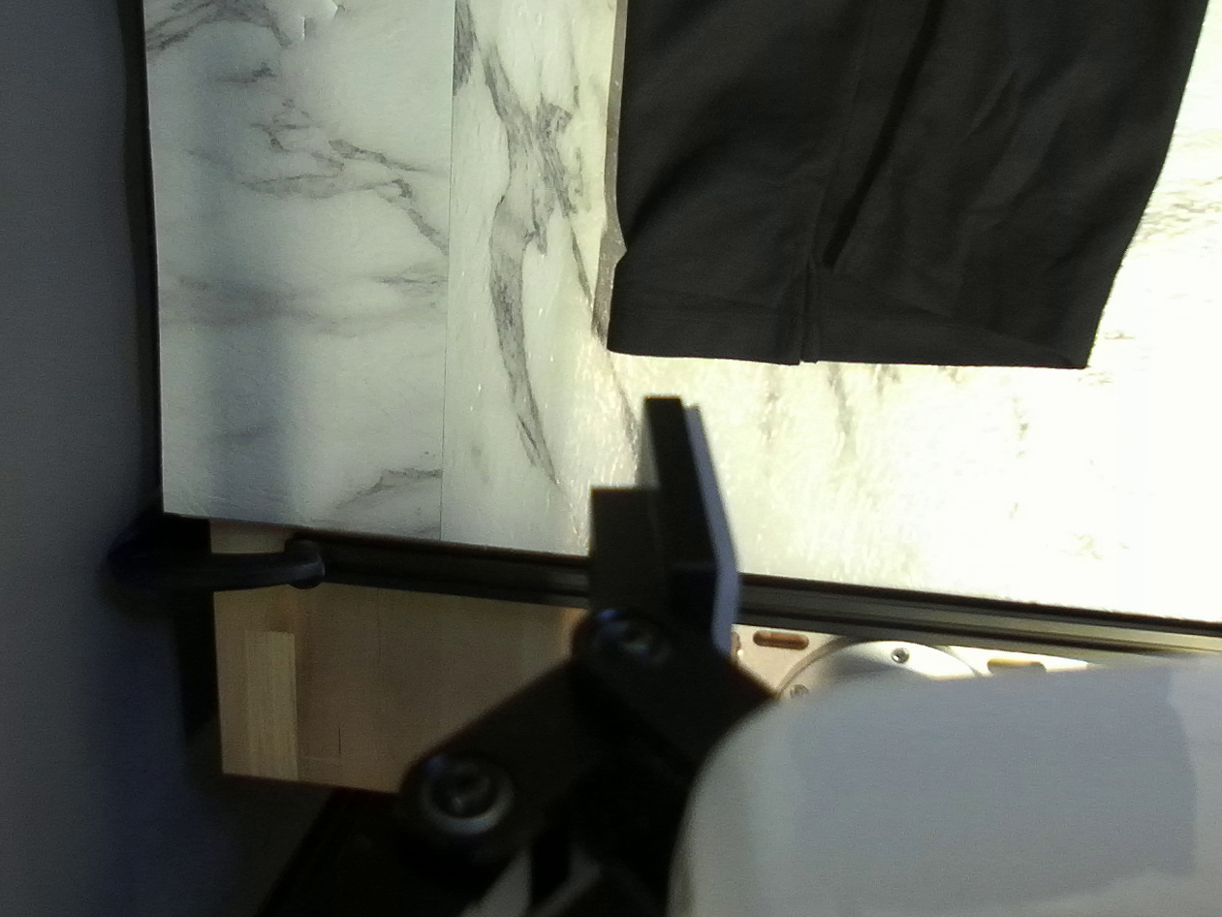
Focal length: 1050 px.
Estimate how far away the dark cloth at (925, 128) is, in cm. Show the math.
True span ≈ 24.3 cm
Opposite edges: (619, 124), (1170, 133)
Apparent span = √((1170 - 619)² + (133 - 124)²) = 551 px
Depth = focal length × true span / apparent span = 1050 × 24.3 / 551 = 46.3 cm
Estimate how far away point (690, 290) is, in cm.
49.5
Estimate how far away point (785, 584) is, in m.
0.545
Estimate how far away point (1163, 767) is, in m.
0.069
